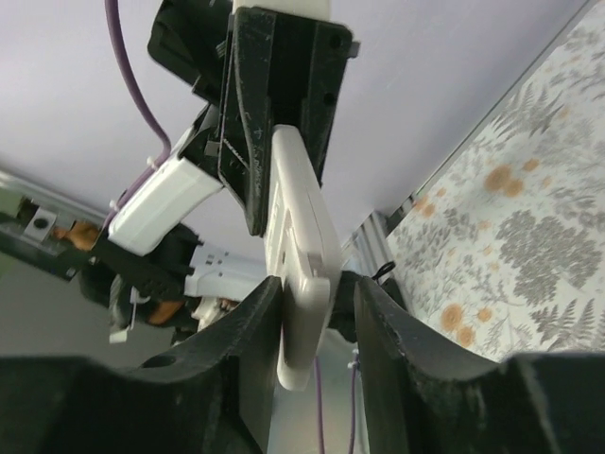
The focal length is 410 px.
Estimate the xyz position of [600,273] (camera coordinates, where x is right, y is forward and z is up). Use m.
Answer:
(0.311, 0.407, -0.049)

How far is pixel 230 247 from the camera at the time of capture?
0.921 m

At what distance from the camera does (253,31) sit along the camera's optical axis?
0.223 meters

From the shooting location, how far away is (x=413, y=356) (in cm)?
7.3

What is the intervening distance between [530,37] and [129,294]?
0.900 m

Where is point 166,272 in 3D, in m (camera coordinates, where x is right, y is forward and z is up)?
(-0.170, 0.522, -0.058)

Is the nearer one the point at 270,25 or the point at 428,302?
the point at 270,25

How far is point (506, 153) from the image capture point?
0.607 meters

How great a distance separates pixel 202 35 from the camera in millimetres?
305

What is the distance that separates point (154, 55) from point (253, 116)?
161 mm

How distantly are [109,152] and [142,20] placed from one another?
250 mm

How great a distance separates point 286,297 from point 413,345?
0.064 metres

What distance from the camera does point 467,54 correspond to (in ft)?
2.331

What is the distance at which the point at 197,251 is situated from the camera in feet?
1.813

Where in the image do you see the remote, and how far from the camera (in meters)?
(300,236), 0.134 meters

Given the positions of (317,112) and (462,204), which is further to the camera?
(462,204)

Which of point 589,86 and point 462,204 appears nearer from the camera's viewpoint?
point 589,86

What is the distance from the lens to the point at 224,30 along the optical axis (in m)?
0.302
